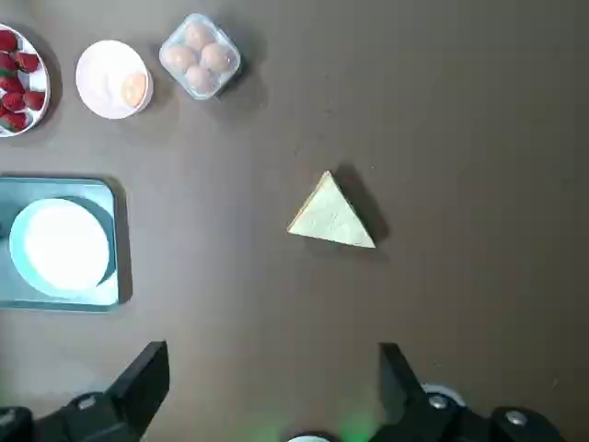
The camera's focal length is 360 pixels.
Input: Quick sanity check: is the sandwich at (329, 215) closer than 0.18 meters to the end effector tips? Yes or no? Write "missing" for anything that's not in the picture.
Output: no
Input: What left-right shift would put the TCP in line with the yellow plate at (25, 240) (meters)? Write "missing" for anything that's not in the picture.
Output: missing
